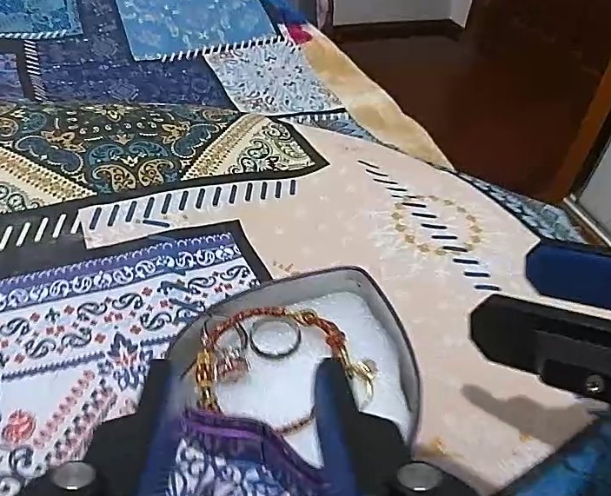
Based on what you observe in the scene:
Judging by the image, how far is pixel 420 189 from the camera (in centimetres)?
33.0

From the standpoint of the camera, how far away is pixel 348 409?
3.92 inches

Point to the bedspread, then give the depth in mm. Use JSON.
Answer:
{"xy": [92, 167], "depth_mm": 288}

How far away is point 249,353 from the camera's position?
216 mm

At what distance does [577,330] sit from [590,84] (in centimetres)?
185.9

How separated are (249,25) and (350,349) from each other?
1.785ft

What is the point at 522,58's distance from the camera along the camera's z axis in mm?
1860

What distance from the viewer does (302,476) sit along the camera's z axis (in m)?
0.175

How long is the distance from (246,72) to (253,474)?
1.644ft

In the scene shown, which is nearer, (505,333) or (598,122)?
(505,333)

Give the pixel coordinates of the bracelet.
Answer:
(322, 327)

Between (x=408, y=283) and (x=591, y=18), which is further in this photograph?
(x=591, y=18)

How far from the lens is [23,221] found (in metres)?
0.256

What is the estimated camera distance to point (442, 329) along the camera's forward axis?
0.251 metres

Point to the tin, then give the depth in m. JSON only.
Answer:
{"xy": [391, 320], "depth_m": 0.216}

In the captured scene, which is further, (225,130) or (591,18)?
(591,18)

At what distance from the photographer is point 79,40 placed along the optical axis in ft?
1.886

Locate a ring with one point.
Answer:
[273,338]

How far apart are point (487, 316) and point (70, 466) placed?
103mm

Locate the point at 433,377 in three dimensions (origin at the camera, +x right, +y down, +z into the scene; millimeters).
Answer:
(58, 58, 231)

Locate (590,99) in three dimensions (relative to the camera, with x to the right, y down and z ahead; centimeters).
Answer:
(101.0, -50.9, 163.5)
